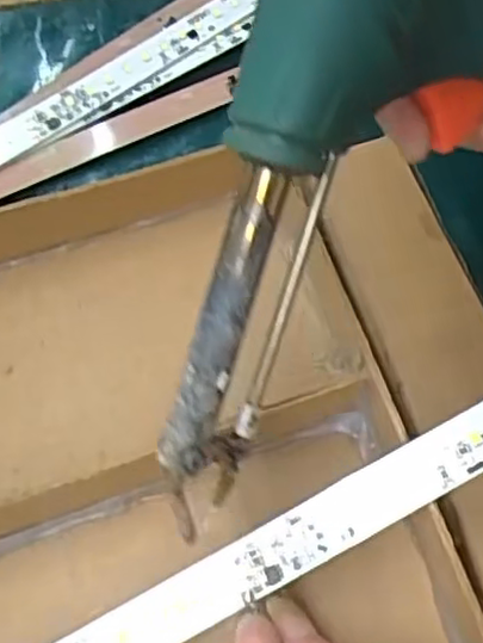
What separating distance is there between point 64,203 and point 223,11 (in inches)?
5.10

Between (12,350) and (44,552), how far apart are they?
0.08 metres

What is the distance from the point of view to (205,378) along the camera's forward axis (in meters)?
0.20

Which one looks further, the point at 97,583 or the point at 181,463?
the point at 97,583

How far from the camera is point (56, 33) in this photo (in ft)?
1.23

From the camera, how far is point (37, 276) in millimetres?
319

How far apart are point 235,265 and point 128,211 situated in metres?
0.13

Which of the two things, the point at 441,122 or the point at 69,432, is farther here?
the point at 69,432

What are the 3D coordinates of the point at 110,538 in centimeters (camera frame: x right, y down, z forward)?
(-4.3, 7.1, 27.4)

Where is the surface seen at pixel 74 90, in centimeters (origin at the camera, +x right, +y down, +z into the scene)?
(-7.4, -10.3, 34.6)

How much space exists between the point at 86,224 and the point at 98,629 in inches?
5.74

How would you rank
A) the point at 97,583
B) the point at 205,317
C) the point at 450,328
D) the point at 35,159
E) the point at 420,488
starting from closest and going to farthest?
the point at 205,317 < the point at 420,488 < the point at 97,583 < the point at 450,328 < the point at 35,159

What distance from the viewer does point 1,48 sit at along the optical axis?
1.224 feet

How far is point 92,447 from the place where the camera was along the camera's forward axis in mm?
287

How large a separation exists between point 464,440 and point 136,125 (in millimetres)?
199

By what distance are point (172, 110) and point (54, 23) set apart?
8.6 cm

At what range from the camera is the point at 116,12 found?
0.38m

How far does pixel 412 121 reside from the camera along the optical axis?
21.6cm

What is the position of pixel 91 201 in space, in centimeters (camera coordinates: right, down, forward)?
(-5.7, -4.6, 30.1)

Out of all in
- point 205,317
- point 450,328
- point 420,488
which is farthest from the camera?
point 450,328

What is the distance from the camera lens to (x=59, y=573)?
0.27 metres

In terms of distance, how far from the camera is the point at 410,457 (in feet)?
0.78

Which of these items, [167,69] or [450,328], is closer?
[450,328]
